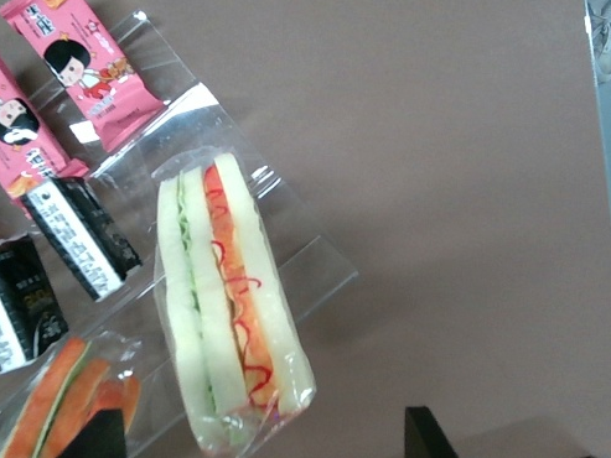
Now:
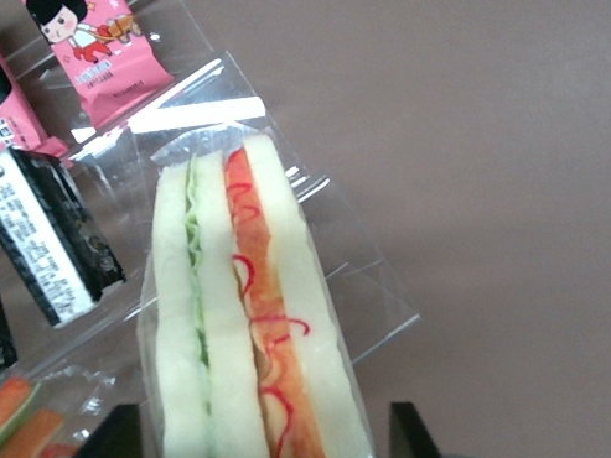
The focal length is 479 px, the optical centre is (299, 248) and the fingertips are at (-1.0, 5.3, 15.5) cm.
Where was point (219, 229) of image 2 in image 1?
[202, 223]
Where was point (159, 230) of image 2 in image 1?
[161, 228]
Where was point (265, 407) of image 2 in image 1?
[236, 332]
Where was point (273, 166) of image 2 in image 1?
[235, 176]
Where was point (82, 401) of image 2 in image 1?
[120, 353]
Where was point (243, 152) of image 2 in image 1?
[215, 168]
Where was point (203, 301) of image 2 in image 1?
[194, 272]
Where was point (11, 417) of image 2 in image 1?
[76, 363]
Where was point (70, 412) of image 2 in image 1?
[113, 360]
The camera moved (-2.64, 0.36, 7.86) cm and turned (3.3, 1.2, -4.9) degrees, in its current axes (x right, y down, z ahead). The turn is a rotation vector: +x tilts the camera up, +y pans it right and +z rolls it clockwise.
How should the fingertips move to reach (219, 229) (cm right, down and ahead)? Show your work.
Match in image 1: (202, 223)
Lens distortion: small
Without the rotation = (202, 223) rotated by (-3.3, -1.2, 4.9) degrees = (193, 242)
Shift in x = 193 − 219 = -26 px
Pixels from centre = 193 − 299 = -106 px
Depth = (focal length × move right − pixels from centre × move ahead) / shift = (479 × (-2.64) − (-106) × 7.86) / (-26) = (-1264.56 − (-833.16)) / (-26) = -431.4 / (-26) = 16.6 cm
Right of the camera = (x − centre x) × depth / focal length = (219 − 299) × 16.6 / 479 = -2.8 cm
Down from the camera = (y − centre y) × depth / focal length = (229 − 248) × 16.6 / 479 = -0.7 cm
From the fingertips = (right, down, depth) − fingertips = (-2.8, -0.7, 16.6) − (-1.0, 5.3, 15.5) = (-1.8, -6.0, 1.1) cm
Would closing now pinch that exact spot? no
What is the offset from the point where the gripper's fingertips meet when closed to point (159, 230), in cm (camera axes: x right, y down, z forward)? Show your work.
Match in image 1: (161, 228)
Lens distortion: small
Without the rotation = (161, 228) rotated by (-3.3, -1.2, 4.9) degrees = (151, 243)
Shift in y = 243 − 230 = 13 px
Pixels from centre = 243 − 248 = -5 px
Depth = (focal length × move down − pixels from centre × move ahead) / shift = (479 × 0.36 − (-5) × 7.86) / 13 = (172.44 − (-39.3)) / 13 = 211.74 / 13 = 16.3 cm
Right of the camera = (x − centre x) × depth / focal length = (159 − 299) × 16.3 / 479 = -4.8 cm
Down from the camera = (y − centre y) × depth / focal length = (230 − 248) × 16.3 / 479 = -0.6 cm
From the fingertips = (right, down, depth) − fingertips = (-4.8, -0.6, 16.3) − (-1.0, 5.3, 15.5) = (-3.8, -5.9, 0.8) cm
Would closing now pinch that exact spot? no
